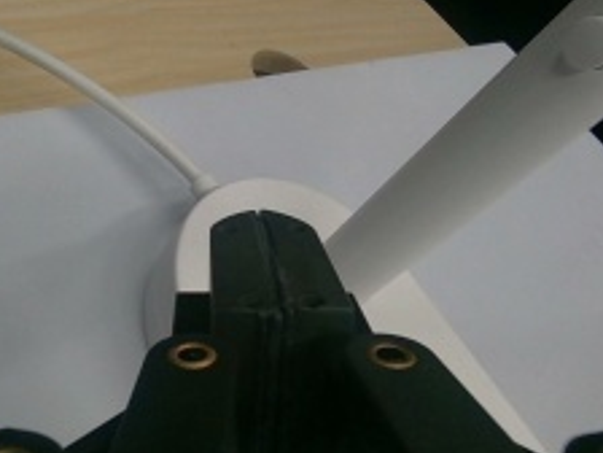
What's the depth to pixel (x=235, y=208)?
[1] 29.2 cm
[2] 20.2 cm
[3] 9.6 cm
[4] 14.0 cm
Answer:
[2]
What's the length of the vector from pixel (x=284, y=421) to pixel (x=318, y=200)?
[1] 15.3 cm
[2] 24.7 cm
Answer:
[1]
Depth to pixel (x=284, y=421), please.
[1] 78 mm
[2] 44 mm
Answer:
[1]
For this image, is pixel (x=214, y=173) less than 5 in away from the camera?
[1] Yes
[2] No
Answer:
[2]
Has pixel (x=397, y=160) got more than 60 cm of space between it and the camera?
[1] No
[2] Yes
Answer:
[1]
